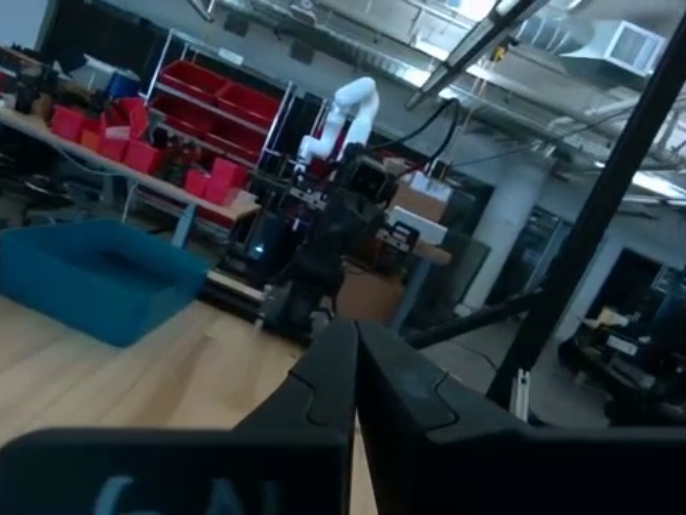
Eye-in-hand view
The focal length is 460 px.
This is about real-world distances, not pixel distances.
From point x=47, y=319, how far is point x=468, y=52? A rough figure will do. Looks like 428 cm.
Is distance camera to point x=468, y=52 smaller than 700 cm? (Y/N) Y
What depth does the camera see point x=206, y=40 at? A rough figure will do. It's 466 cm away.
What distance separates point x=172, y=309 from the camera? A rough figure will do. Maybe 62 cm.
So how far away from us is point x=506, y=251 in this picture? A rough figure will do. It's 494 cm away.
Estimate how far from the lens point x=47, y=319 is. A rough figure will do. Roughly 49 cm.
